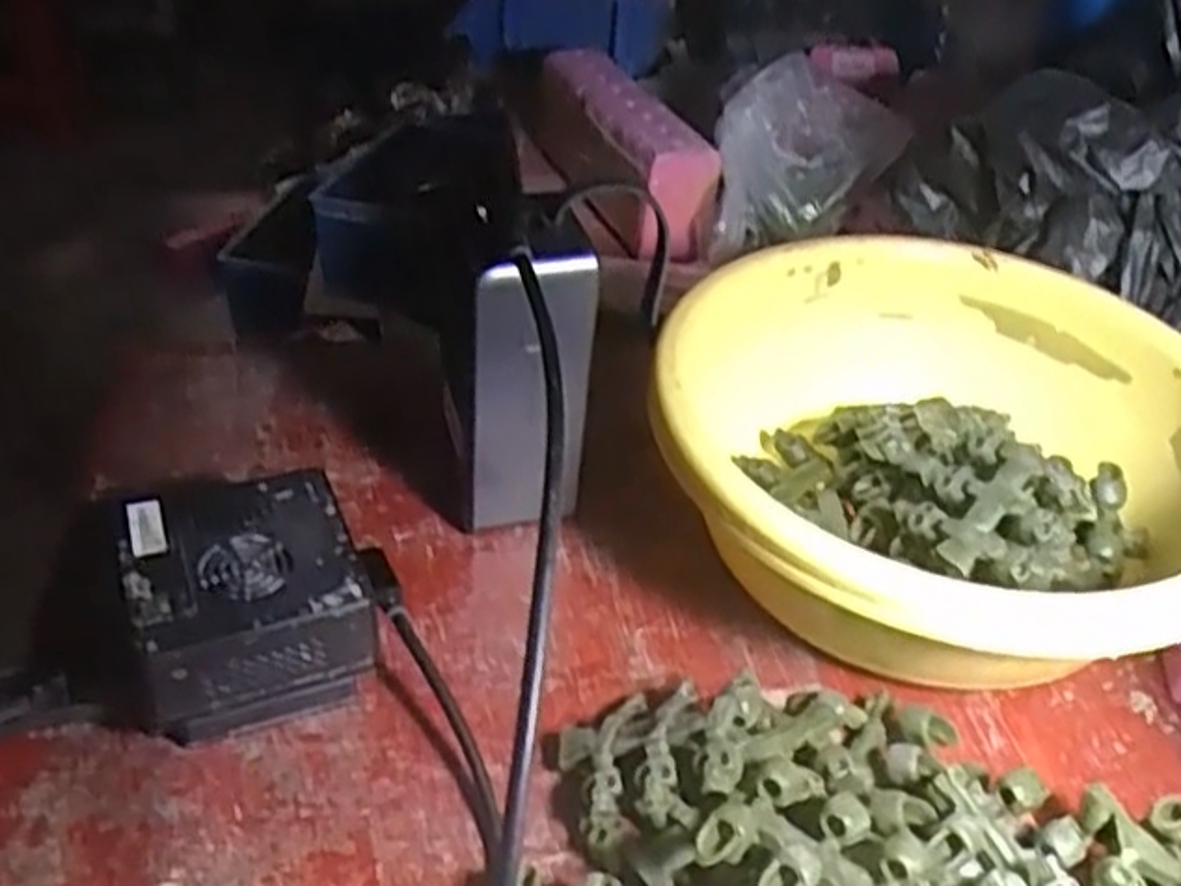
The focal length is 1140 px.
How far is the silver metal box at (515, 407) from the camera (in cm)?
43.8
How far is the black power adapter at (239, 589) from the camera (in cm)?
40.3
